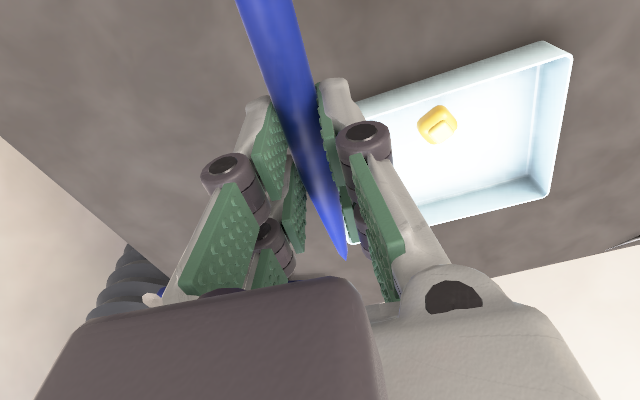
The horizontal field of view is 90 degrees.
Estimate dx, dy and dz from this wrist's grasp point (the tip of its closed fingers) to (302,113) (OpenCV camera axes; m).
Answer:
(-0.003, -0.016, -0.014)

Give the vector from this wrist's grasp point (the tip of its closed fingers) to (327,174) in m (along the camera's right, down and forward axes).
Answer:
(0.007, 0.005, 0.007)

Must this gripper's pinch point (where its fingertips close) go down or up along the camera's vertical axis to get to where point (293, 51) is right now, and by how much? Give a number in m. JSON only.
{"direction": "up", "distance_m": 0.034}

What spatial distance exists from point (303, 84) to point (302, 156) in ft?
0.099

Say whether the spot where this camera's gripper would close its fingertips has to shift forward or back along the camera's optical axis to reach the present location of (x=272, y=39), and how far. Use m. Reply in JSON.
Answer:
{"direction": "back", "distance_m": 0.031}

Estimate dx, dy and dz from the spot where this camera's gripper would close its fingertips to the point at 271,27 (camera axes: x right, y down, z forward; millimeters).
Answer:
(-12, -38, -33)

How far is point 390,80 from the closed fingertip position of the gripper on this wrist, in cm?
12.3

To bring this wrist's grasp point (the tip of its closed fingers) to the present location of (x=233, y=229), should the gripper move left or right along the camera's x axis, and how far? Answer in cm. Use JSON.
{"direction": "left", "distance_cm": 1.9}

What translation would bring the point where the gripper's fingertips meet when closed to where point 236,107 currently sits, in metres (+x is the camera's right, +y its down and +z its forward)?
(-0.057, -0.051, 0.098)

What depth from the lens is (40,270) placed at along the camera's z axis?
0.848 m

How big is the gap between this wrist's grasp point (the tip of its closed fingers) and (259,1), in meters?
0.060

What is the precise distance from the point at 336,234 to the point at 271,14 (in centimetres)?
10.8

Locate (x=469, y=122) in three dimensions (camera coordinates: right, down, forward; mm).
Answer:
(115, -60, 245)

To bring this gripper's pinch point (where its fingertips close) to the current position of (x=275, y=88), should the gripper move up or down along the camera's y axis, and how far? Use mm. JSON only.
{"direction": "up", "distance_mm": 24}

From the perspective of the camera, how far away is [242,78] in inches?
8.65

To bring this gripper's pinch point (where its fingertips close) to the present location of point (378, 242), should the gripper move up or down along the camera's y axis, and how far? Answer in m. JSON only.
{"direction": "down", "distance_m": 0.026}

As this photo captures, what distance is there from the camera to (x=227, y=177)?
0.092m

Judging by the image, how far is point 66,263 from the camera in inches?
36.10

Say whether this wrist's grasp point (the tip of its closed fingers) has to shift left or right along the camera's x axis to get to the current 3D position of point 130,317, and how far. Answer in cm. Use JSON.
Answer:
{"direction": "left", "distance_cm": 1.6}
